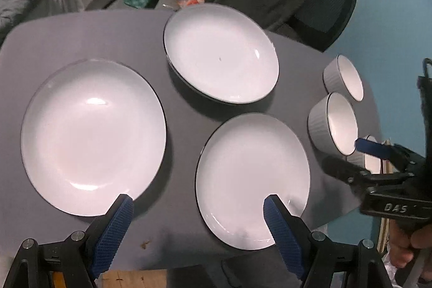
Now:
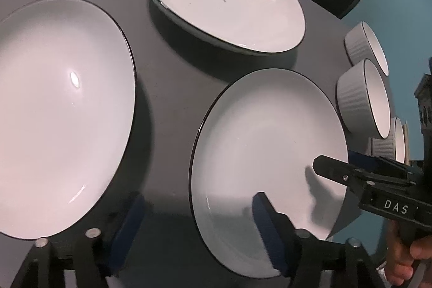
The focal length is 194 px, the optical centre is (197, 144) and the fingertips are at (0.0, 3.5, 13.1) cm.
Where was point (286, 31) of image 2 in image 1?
[264, 81]
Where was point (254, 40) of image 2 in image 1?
[239, 90]
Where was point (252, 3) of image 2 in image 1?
[241, 59]
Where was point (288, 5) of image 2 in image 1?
[268, 59]
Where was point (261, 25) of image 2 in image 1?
[246, 78]
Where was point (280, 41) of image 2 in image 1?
[258, 90]
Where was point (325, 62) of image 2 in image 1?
[300, 97]
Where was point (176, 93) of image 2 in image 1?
[187, 130]
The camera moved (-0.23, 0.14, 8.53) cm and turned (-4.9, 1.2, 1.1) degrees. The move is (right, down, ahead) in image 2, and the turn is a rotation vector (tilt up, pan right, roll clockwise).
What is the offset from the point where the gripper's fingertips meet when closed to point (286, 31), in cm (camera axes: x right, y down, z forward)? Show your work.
Same point in image 1: (264, 81)
Lens distortion: too large to triangulate
Estimated depth ≈ 14.6 cm
Right of the camera ≈ 8.4 cm
Down from the camera ≈ -10.6 cm
Offset = (right, down, depth) − fingertips = (8.4, -10.6, 14.6) − (0.0, 3.5, 13.1) = (8.4, -14.1, 1.5) cm
Between the fingers? no
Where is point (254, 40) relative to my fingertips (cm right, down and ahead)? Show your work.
Same point in image 1: (239, 90)
Lens distortion: too large to triangulate
Estimated depth ≈ 13.9 cm
Right of the camera ≈ 4.7 cm
Down from the camera ≈ -8.6 cm
Offset = (right, down, depth) − fingertips = (4.7, -8.6, 13.9) − (0.0, 3.5, 13.1) = (4.7, -12.1, 0.8) cm
Between the fingers? no
